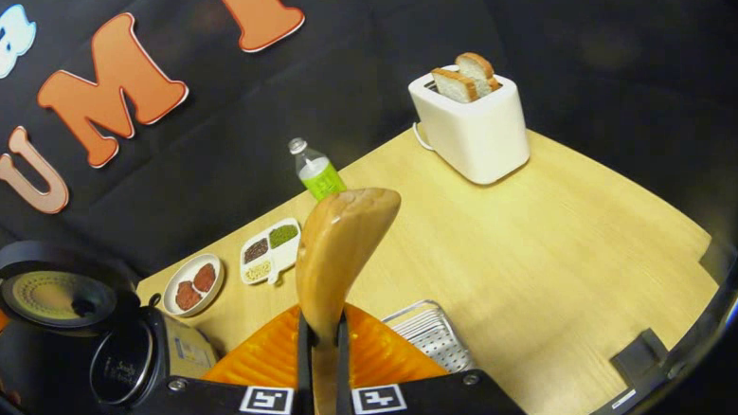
Measure how far the spoon near (335, 253) and point (441, 352) are from each other. I need it in cm. Number only. -> 29.1
What is the direct line distance between point (114, 249) and point (251, 297)? I need it in cm. Number only. -> 54.6
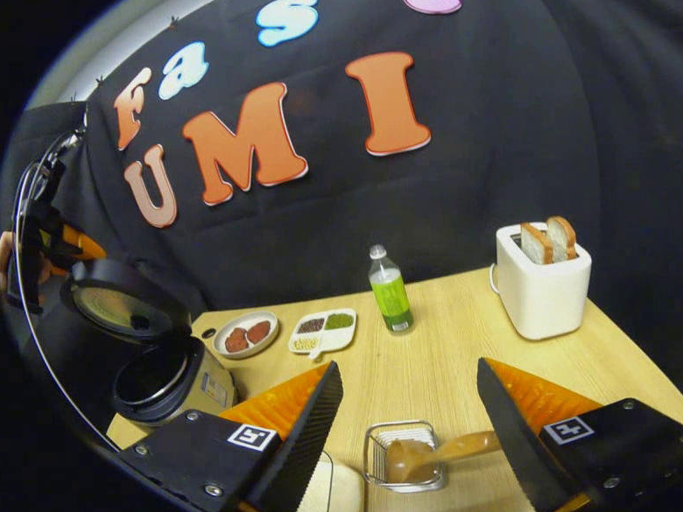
Measure how far the green bottle near (390, 292) and the wooden table near (445, 332) are from each other. I need it in cm. Number only. -> 14.3
What is the direct line distance between point (309, 82) and point (514, 201)? I need it in cm. Number only. -> 63.9
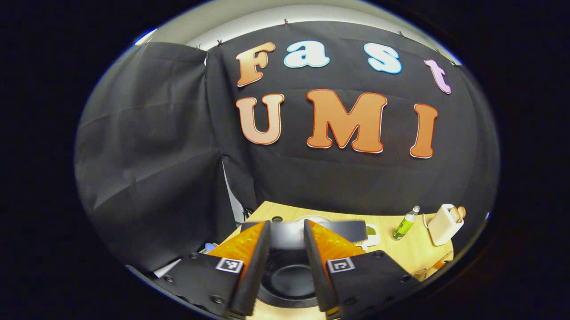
Measure how far point (284, 164) and point (378, 160) are from each other. I need it in cm. Number only. -> 49.9
What is the direct line distance between point (217, 169) and point (225, 236)? I need it in cm. Number only. -> 76.9
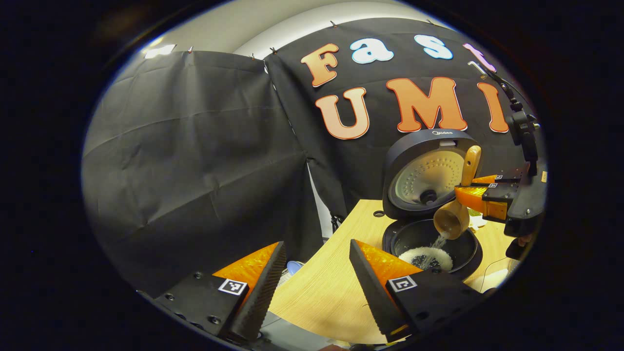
Measure how far point (309, 112) and the worktop near (331, 287) are from each other. I need it in cm. Number only. -> 110.5
What is the direct line distance between point (246, 196) and the open rice cooker near (431, 243)? I need it in cm. Number only. -> 77.4
